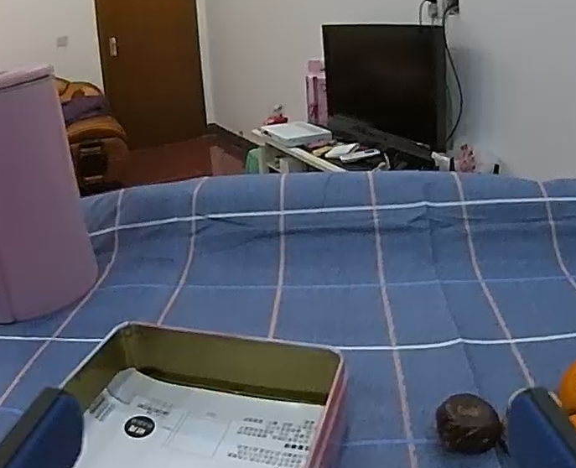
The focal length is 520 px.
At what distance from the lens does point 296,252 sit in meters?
0.477

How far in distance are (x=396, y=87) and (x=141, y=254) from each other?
1507 mm

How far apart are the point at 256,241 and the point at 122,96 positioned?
13.133 ft

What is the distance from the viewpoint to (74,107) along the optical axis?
10.745 feet

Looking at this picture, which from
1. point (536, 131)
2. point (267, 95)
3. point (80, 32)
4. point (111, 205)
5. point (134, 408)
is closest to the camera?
point (134, 408)

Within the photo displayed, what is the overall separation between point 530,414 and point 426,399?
0.217 m

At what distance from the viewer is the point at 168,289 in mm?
445

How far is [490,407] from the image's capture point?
26.1 cm

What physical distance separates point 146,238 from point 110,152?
286.2cm

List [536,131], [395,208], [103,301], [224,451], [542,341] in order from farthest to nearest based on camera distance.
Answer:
[536,131]
[395,208]
[103,301]
[542,341]
[224,451]

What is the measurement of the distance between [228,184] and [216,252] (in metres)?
0.076

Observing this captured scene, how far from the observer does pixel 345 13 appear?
2.250 metres

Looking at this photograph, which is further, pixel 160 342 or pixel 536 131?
pixel 536 131

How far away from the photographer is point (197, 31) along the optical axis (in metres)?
4.183

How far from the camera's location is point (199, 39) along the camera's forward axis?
166.13 inches

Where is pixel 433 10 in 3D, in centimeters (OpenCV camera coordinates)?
(52.4, -80.9, 167.4)

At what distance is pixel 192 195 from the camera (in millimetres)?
521

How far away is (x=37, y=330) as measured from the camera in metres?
0.394

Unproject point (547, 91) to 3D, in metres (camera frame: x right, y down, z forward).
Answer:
(0.770, -0.426, 1.343)

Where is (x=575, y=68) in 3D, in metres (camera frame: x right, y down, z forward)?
(0.802, -0.468, 1.220)

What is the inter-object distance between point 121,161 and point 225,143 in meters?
1.172

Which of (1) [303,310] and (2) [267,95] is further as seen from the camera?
(2) [267,95]

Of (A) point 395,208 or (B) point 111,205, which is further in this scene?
(B) point 111,205
